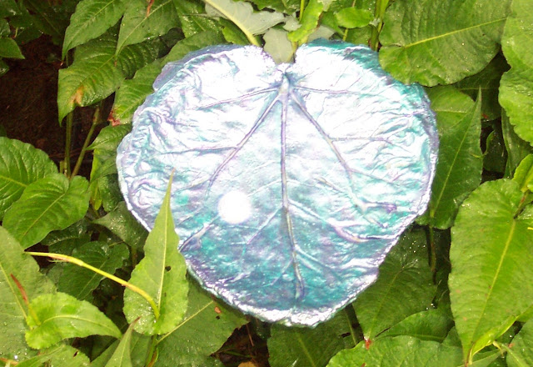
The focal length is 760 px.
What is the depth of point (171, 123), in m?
0.617
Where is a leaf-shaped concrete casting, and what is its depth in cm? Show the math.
Pixel: (282, 173)
Endpoints: (117, 158), (430, 185)
Apparent size = √((430 − 117)² + (185 − 158)²) = 314 px
True size ≈ 25.3 cm
Distance from the camera = focal length × true size / apparent size = 760 × 25.3 / 314 = 61.2 cm
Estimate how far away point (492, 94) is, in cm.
75.1
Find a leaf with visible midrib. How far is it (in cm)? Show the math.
Pixel: (159, 278)
Endpoints: (151, 334), (171, 178)
Apparent size = √((171 − 151)² + (334 − 178)²) = 157 px
True size ≈ 12.7 cm
Distance from the camera = focal length × true size / apparent size = 760 × 12.7 / 157 = 61.5 cm
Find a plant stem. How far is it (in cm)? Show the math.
Pixel: (104, 274)
Endpoints: (24, 253), (157, 308)
Apparent size = √((157 − 24)² + (308 − 253)²) = 144 px
True size ≈ 11.7 cm
Distance from the camera = focal length × true size / apparent size = 760 × 11.7 / 144 = 61.8 cm
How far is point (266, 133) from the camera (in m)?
0.613
